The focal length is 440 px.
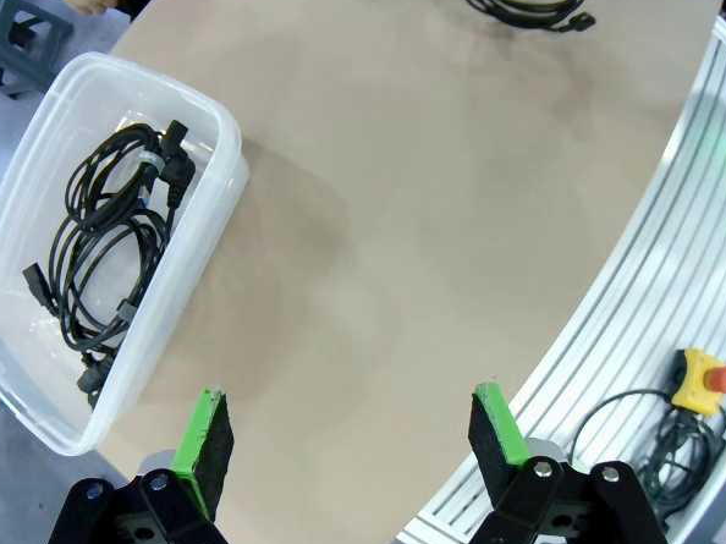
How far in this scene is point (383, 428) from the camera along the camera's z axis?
40.3 centimetres

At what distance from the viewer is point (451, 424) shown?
15.74 inches

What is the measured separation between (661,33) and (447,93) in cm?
30.8

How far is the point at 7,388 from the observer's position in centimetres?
32.0

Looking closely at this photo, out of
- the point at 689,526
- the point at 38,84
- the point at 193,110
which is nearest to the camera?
the point at 193,110

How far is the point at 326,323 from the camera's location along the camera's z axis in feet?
1.34

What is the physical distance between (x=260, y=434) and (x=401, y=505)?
0.518 feet

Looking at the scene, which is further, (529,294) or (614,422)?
(614,422)

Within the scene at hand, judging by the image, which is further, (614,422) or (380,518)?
(614,422)

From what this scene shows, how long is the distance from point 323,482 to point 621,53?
567 millimetres

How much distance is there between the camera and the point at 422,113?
41.2cm

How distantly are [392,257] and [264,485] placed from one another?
0.864 ft

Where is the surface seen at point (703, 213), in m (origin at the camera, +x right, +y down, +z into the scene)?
(0.519, -0.093, 0.530)

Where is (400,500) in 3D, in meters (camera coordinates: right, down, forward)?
(0.038, 0.227, 0.400)

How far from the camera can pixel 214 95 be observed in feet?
1.39

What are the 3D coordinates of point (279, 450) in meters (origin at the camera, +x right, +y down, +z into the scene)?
(-0.082, 0.176, 0.408)

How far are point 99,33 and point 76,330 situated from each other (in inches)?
65.55

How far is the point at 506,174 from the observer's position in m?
0.41

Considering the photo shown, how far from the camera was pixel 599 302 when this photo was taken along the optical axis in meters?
0.54

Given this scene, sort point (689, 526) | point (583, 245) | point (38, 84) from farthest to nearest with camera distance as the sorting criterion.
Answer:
point (38, 84), point (689, 526), point (583, 245)

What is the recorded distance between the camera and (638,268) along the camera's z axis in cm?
53.6

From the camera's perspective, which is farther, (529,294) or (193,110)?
(529,294)

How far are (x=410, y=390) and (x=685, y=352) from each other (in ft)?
1.39
